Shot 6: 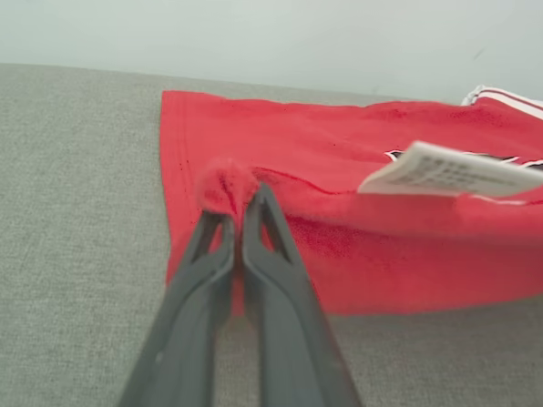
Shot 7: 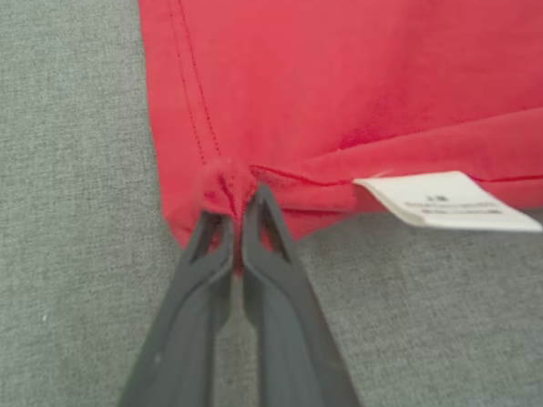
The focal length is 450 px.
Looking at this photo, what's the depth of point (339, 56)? Approx. 15.8 centimetres
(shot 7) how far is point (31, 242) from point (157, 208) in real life Approx. 3.8 centimetres
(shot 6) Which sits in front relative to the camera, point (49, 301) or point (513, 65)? Point (49, 301)
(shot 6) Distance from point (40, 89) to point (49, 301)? Approx. 20.9 centimetres
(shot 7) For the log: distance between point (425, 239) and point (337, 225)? Approx. 2.6 centimetres
